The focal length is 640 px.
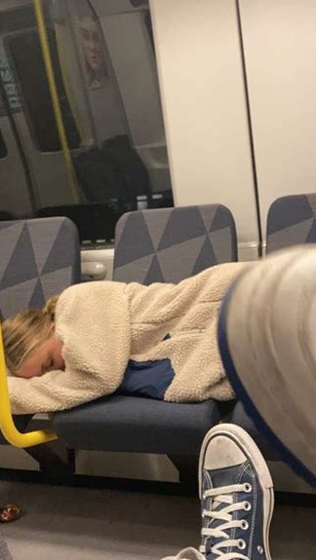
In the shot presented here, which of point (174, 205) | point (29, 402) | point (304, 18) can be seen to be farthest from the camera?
point (174, 205)

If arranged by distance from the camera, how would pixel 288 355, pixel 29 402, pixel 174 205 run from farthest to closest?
pixel 174 205 → pixel 29 402 → pixel 288 355

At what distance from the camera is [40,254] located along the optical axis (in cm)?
247

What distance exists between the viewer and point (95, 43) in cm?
280

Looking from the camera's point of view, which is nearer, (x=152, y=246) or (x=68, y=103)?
(x=152, y=246)

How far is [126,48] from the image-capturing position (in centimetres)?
271

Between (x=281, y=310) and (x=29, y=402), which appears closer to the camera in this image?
(x=281, y=310)

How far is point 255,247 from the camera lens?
2439 mm

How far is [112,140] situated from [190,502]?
157 cm

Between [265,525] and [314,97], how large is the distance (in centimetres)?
151

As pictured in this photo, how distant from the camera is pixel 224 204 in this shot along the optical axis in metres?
2.44

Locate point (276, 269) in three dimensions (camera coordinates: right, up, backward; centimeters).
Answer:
(13, 1, -69)

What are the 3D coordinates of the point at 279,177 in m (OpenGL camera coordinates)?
(0.44, 0.38, -2.36)

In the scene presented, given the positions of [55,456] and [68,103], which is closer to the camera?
[55,456]

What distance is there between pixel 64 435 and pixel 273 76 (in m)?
1.44

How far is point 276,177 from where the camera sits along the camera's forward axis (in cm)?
237

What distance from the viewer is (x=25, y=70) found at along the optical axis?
298cm

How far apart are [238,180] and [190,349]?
0.84 metres

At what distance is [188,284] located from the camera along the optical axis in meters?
1.96

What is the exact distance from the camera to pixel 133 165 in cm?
281

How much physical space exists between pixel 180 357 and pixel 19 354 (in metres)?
0.53

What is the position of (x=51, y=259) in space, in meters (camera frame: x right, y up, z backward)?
(-0.41, 0.08, -2.45)

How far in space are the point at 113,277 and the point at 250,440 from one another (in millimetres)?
1032
